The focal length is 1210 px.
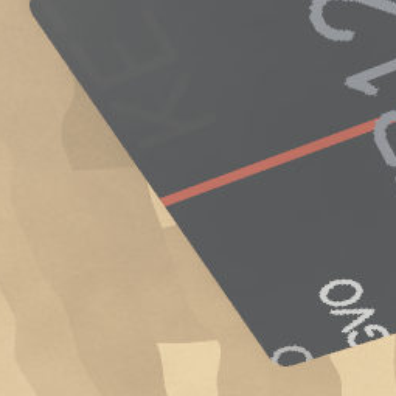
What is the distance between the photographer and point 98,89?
0.19m

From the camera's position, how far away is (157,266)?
0.702ft

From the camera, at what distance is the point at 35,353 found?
231 millimetres

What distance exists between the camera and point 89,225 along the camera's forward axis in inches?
8.26

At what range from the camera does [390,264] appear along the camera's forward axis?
207 mm

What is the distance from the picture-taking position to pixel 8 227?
0.695 ft
